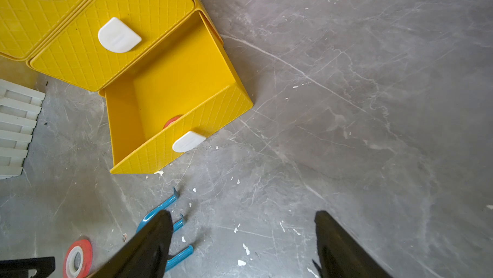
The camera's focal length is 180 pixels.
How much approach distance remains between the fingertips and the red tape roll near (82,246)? 0.11m
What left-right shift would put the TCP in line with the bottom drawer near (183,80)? 0.10m left
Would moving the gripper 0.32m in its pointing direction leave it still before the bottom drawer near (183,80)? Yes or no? no
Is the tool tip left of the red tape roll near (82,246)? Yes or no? no
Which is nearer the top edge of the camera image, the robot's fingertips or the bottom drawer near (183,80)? the bottom drawer near (183,80)
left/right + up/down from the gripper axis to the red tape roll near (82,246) 0.25m left / 0.21m down
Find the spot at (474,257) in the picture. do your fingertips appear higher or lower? higher
